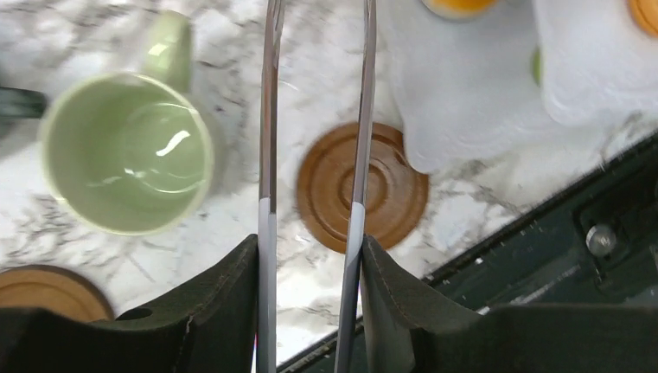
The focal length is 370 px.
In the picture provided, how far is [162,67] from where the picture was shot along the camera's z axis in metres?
0.205

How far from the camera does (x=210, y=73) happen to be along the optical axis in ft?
0.922

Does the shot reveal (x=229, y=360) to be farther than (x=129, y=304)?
No

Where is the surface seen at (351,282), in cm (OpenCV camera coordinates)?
(0.8, 3.2, 12.6)

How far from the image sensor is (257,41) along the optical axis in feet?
0.926

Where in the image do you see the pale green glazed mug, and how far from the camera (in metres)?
[127, 164], 0.271 metres

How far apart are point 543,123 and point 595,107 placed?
0.510 ft

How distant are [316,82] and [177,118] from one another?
10.8 centimetres

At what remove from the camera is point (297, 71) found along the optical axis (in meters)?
0.290

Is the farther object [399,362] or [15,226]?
[15,226]

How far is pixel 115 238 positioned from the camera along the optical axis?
0.289 metres

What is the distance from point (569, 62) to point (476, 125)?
139mm

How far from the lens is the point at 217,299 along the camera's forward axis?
0.273 feet

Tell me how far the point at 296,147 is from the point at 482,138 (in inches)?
5.93

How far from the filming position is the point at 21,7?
0.257 meters

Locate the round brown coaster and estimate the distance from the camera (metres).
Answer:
[399, 190], 0.308 metres

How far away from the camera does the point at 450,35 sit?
0.297 meters

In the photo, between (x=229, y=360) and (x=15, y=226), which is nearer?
(x=229, y=360)

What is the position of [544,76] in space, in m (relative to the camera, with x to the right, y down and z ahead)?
(0.094, -0.048, 0.162)
